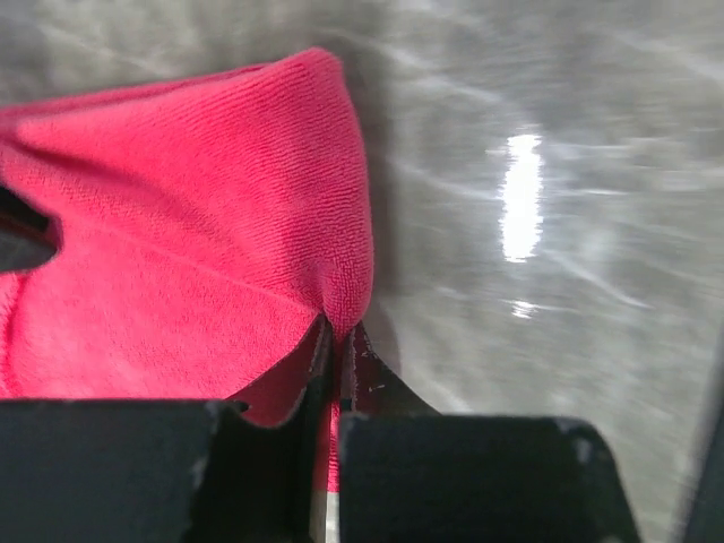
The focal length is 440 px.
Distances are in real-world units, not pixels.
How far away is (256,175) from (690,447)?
0.195 m

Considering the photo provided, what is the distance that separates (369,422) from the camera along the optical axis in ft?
0.109

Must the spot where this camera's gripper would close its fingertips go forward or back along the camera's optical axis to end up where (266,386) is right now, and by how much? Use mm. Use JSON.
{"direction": "back", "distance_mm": 63}

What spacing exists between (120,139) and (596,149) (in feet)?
0.478

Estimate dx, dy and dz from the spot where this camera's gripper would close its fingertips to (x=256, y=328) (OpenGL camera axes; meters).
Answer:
(-0.031, -0.001, -0.006)

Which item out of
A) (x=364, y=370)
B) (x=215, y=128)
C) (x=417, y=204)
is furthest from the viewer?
(x=417, y=204)

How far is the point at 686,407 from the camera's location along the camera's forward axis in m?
0.168

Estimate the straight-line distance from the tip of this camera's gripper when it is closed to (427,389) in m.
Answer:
0.052

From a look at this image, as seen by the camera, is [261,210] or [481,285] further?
[481,285]

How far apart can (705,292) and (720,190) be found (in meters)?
0.035

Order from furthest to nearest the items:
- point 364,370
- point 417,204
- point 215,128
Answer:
point 417,204 > point 215,128 > point 364,370

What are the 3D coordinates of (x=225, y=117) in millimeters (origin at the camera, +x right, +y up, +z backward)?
(-38, 45, -125)

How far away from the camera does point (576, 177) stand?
0.457 ft

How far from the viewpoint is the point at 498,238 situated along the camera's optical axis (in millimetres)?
150

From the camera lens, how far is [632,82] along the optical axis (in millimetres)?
127

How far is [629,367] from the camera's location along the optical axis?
16.4 cm

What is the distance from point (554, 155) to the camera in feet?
0.451

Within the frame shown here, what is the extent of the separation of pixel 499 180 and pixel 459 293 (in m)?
0.042

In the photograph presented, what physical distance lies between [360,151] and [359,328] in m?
0.052

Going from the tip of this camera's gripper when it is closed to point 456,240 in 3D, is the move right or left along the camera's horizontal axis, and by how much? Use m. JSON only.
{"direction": "right", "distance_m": 0.039}

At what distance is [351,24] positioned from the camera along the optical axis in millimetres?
130

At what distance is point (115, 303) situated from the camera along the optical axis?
158 millimetres

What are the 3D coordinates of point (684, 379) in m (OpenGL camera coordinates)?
(0.121, -0.039, -0.163)

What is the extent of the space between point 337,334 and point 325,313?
0.018m

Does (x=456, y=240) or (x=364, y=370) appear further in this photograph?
(x=456, y=240)

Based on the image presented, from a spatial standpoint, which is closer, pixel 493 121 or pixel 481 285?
pixel 493 121

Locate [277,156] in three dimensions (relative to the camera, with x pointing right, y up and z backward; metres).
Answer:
(-0.024, 0.034, -0.127)
